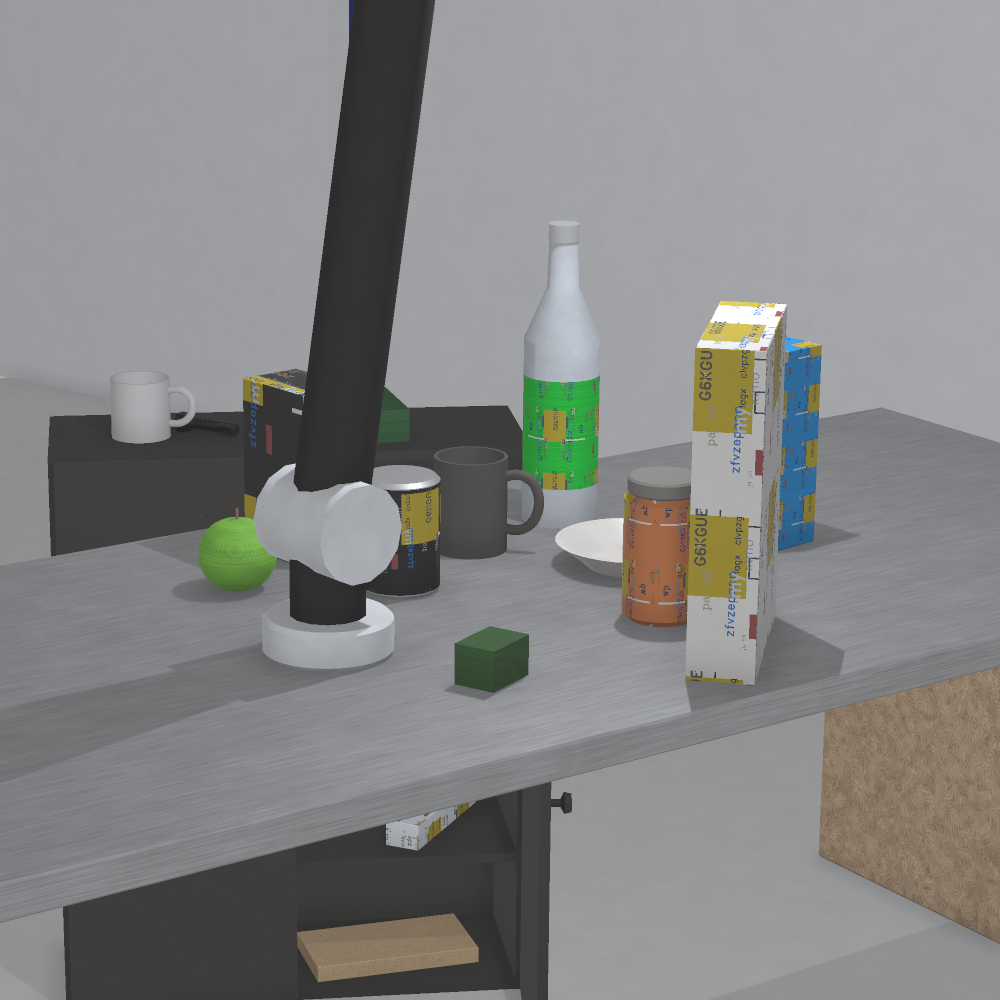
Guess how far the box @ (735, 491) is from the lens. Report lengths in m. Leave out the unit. 2.36
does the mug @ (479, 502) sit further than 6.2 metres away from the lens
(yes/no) No
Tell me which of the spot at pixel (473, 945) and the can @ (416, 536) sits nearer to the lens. can @ (416, 536)
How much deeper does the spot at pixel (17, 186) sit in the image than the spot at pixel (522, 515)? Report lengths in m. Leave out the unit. 4.43
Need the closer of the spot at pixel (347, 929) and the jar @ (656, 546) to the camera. jar @ (656, 546)
